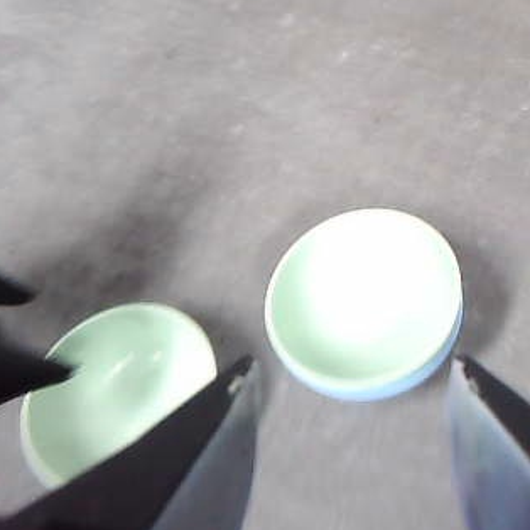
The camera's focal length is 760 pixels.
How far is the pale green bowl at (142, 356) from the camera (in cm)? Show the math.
Actual size ≈ 14.3 cm
Edge pixels: (23, 448), (189, 318)
Apparent size = √((189 − 23)² + (448 − 318)²) = 211 px
Distance from the camera = focal length × actual size / apparent size = 760 × 14.3 / 211 = 51.5 cm
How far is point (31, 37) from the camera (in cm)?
79.3
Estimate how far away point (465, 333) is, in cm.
55.4
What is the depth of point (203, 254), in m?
0.63
